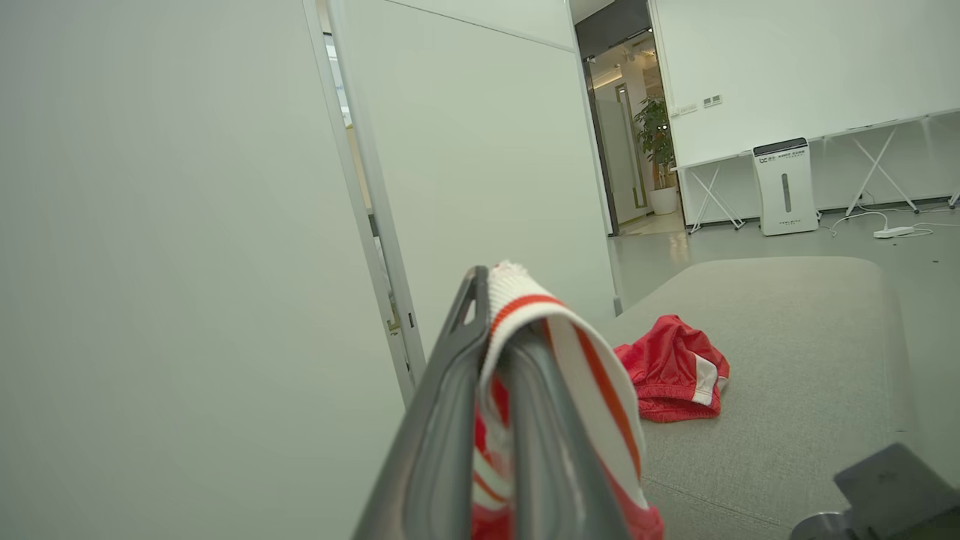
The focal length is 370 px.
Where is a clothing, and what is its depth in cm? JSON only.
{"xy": [678, 368], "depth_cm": 49.5}
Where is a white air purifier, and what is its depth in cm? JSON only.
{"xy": [781, 158], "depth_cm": 270.4}
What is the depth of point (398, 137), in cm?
85.0
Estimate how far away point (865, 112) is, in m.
2.601
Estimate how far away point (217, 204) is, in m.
0.606
